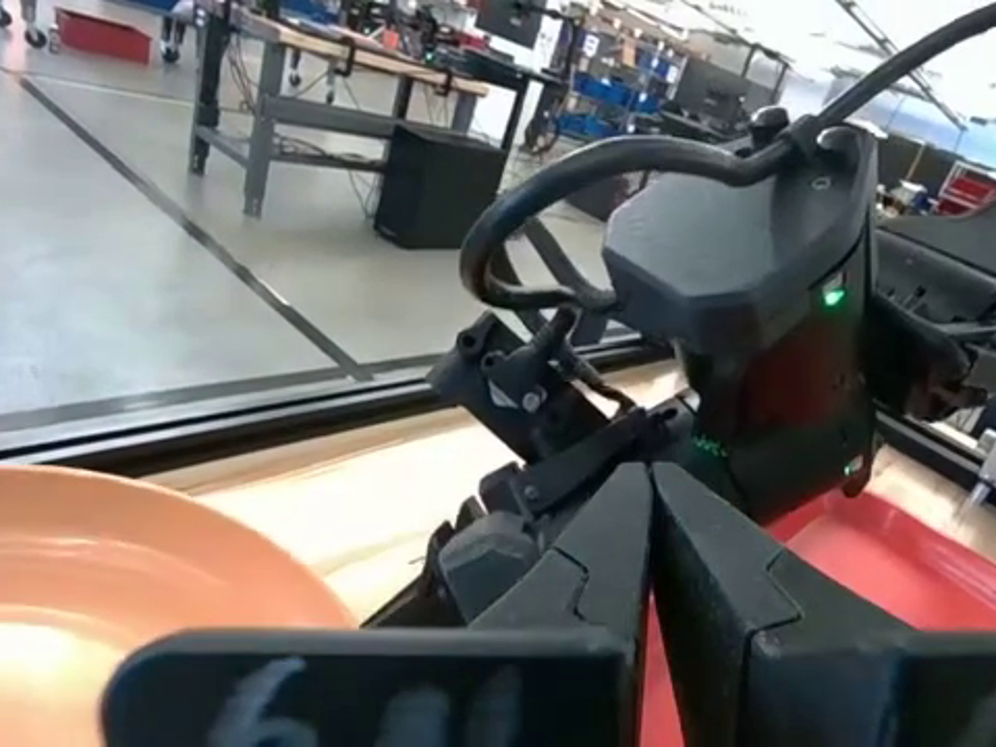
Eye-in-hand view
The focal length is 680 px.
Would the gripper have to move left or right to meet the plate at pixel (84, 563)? left
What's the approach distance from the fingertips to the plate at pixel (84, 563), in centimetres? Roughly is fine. 11
